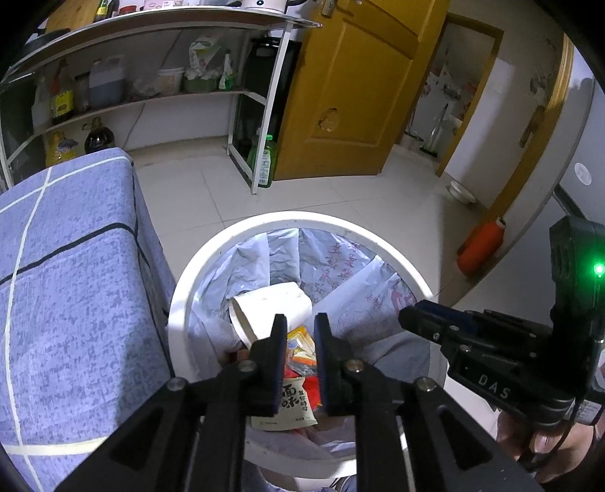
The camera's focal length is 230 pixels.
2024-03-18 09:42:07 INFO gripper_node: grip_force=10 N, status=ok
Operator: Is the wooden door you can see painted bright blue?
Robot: No, the door is a yellow-brown colour.
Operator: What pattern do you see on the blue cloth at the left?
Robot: Crossing white and dark lines
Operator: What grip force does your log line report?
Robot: 10 N
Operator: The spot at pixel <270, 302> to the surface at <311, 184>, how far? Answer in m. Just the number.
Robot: 0.948
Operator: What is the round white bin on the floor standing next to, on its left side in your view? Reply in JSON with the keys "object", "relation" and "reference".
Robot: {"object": "round white bin", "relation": "next to", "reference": "table covered with a blue cloth"}
